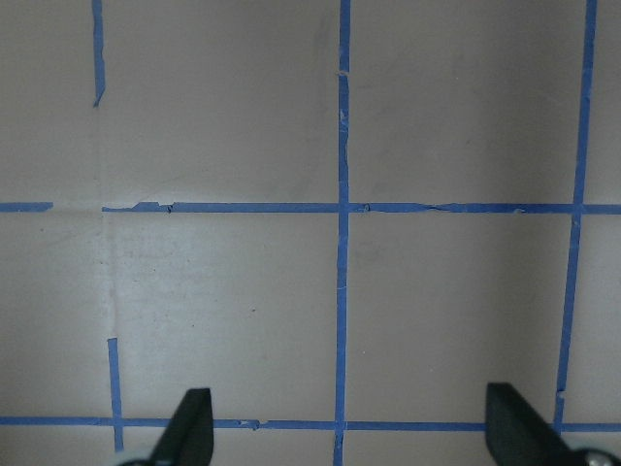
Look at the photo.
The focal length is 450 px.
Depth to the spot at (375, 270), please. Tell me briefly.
The spot at (375, 270) lies at roughly 471 millimeters from the camera.
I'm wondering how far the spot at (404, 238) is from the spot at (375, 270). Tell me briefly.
The straight-line distance between the spot at (375, 270) and the spot at (404, 238) is 44 millimeters.
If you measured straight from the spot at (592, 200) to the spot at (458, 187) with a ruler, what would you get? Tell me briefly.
Straight-line distance, the spot at (592, 200) to the spot at (458, 187): 137 millimeters.
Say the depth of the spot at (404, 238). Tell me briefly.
The distance from the camera to the spot at (404, 238) is 466 millimeters.
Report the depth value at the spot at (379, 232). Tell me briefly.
The spot at (379, 232) sits 466 millimeters from the camera.
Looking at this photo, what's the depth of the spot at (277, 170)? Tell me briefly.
Along the camera's viewing axis, the spot at (277, 170) is 459 millimeters out.
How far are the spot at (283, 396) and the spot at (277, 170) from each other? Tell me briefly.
The real-world distance between the spot at (283, 396) and the spot at (277, 170) is approximately 244 millimeters.
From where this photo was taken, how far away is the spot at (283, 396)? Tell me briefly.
The z-distance from the camera to the spot at (283, 396) is 492 millimeters.
